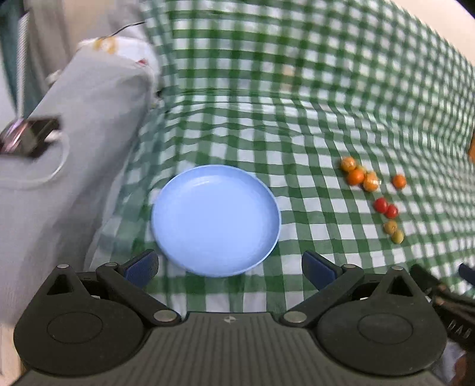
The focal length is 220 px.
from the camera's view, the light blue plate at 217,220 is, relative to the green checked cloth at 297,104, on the left.
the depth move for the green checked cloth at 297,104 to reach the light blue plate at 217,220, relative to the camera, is closer
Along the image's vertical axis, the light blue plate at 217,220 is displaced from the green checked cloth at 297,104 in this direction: down.
